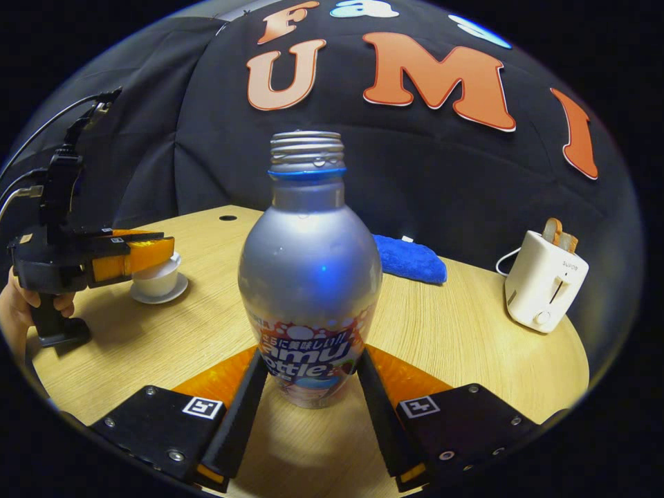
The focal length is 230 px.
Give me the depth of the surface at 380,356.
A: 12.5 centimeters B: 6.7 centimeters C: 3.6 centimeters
A: 12.5 centimeters

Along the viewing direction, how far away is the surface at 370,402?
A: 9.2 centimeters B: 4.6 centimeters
A: 9.2 centimeters

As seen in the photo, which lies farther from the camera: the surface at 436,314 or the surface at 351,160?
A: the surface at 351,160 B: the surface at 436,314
A: the surface at 351,160

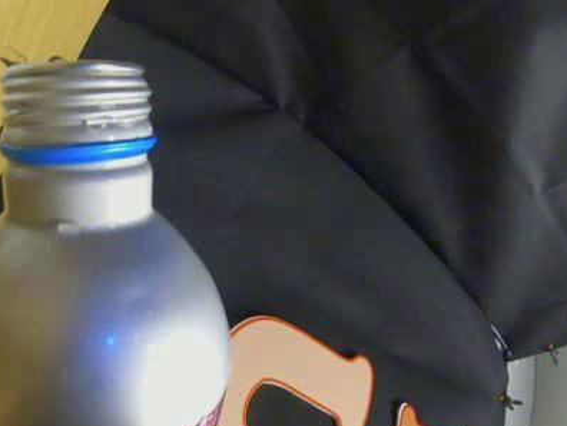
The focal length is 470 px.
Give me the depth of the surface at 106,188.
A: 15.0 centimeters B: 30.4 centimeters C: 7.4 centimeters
C: 7.4 centimeters

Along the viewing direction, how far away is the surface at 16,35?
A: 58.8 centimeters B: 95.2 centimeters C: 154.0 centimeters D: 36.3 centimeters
D: 36.3 centimeters

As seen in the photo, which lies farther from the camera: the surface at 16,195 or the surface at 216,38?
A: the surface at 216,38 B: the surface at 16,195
A: the surface at 216,38

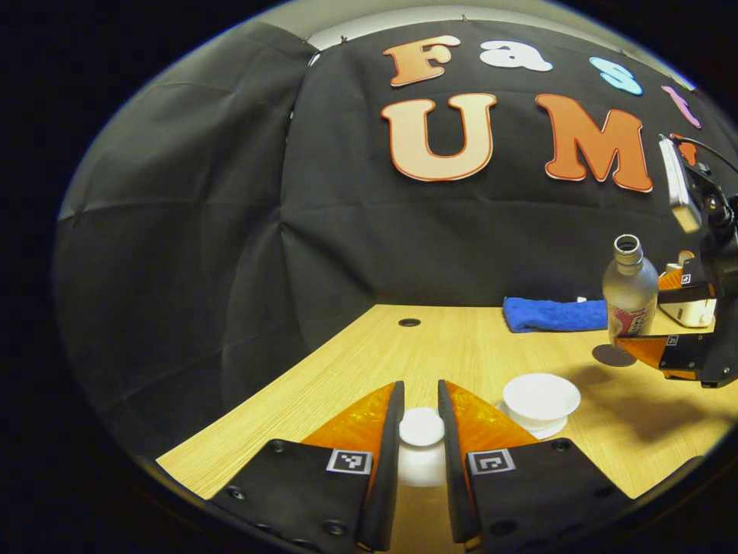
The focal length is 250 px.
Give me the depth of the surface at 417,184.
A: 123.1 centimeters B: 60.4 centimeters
B: 60.4 centimeters

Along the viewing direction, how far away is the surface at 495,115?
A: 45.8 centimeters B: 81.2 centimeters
A: 45.8 centimeters

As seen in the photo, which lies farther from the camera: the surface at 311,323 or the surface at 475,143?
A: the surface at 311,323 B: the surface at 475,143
A: the surface at 311,323

